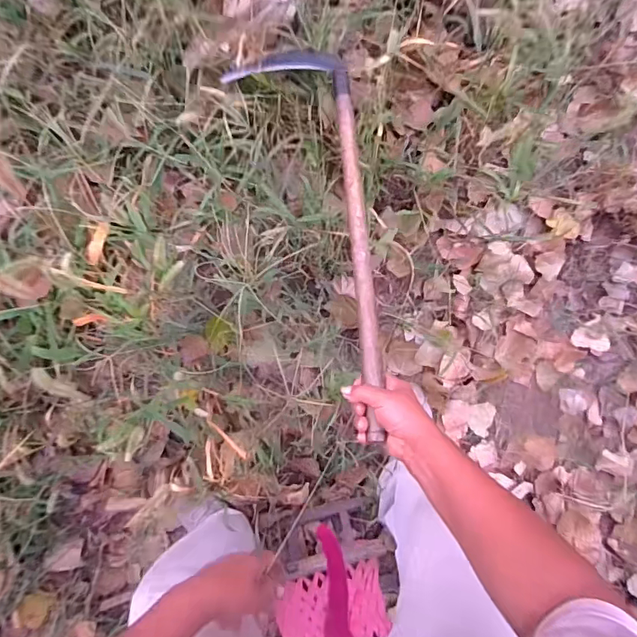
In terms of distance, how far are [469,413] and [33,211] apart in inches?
36.87

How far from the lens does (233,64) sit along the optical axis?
29.68 inches

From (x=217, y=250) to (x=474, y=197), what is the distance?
555 mm

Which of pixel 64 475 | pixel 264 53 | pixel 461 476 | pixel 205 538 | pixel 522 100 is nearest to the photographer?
pixel 461 476

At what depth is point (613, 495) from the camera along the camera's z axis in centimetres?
104.5

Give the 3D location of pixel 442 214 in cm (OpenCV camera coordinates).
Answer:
(27.1, -22.8, 103.7)

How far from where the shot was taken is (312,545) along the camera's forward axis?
1.092 metres

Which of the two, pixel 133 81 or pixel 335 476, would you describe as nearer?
pixel 133 81

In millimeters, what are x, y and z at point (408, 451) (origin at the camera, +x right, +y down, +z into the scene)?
(97, 143, 504)

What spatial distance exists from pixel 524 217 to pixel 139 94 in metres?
0.779

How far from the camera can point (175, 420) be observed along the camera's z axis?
0.808 meters

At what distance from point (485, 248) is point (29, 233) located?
84.2 cm

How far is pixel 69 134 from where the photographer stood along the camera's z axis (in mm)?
794

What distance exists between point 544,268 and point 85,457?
1117 mm

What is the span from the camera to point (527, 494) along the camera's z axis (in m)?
1.052

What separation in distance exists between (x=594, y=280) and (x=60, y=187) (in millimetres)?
1070

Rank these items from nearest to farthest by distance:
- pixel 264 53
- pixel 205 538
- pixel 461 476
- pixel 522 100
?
pixel 461 476
pixel 264 53
pixel 205 538
pixel 522 100

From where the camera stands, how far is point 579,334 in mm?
1054

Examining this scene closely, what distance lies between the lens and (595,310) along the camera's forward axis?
3.450 feet

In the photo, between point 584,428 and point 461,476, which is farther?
point 584,428

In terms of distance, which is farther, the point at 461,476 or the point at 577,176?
the point at 577,176

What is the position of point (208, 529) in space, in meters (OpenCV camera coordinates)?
(-0.205, 0.391, 0.862)

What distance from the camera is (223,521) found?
89.4 cm
